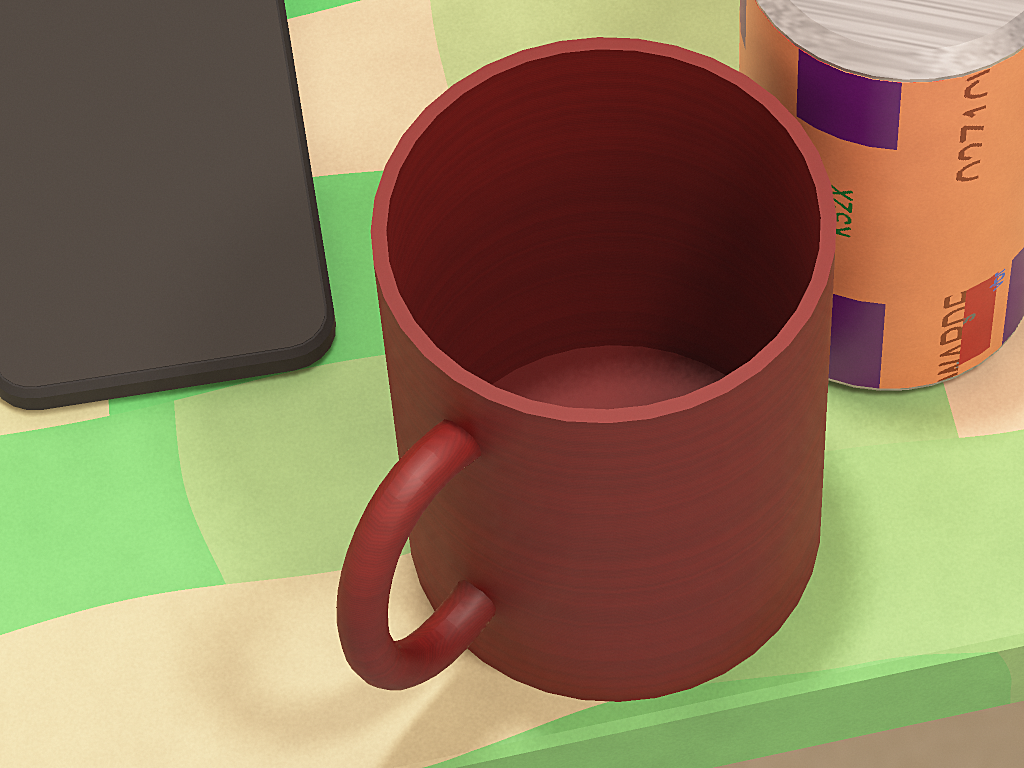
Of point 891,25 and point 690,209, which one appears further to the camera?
point 690,209

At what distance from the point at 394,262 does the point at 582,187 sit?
6.0 cm

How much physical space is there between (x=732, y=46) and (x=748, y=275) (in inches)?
4.25

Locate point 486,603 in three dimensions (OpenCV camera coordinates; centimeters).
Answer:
(-0.5, 4.5, 79.1)

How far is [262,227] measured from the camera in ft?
2.852

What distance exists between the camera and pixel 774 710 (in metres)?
0.817

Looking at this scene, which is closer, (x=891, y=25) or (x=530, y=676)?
(x=891, y=25)

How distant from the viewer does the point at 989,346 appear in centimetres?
84.4

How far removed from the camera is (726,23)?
0.904 m

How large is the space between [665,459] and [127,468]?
162 millimetres

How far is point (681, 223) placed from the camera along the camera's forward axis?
2.651 ft

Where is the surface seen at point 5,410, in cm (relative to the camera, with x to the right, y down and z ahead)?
(-11.2, 0.6, 85.6)

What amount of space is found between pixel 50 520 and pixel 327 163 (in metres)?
0.109

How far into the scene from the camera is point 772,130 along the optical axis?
2.481 feet

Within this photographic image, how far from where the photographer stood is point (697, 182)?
79.3cm

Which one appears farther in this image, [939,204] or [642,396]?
[642,396]

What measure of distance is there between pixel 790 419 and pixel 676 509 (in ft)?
0.092

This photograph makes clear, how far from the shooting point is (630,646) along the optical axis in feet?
2.597

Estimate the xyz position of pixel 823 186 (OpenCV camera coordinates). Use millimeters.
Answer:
(60, -38, 743)

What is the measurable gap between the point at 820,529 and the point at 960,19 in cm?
12.8

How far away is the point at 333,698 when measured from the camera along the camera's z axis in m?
0.815
